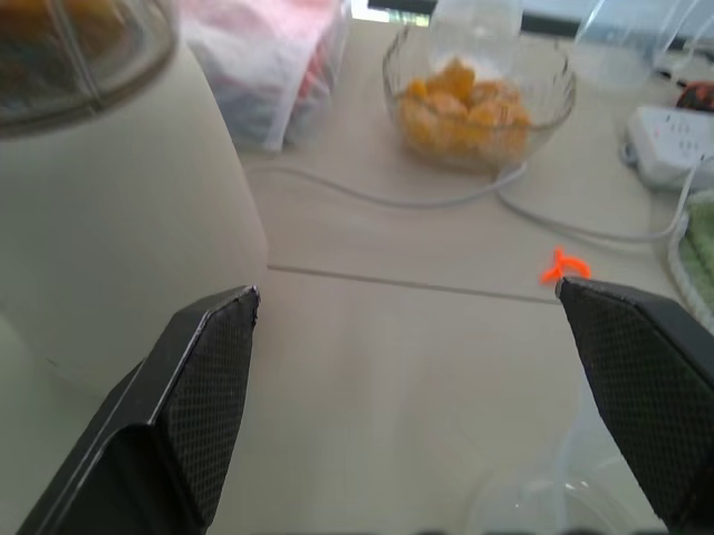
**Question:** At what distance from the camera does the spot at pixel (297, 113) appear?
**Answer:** 0.347 meters

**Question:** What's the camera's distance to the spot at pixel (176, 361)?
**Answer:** 0.066 meters

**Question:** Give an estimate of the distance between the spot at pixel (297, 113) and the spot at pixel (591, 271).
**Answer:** 0.248 meters

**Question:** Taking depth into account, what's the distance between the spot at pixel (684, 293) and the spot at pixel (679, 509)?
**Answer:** 0.299 meters

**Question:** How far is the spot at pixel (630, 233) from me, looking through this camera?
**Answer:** 0.334 meters

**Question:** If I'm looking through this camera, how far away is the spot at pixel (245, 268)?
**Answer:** 0.219 meters

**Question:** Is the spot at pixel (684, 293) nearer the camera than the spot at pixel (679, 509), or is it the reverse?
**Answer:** the spot at pixel (679, 509)

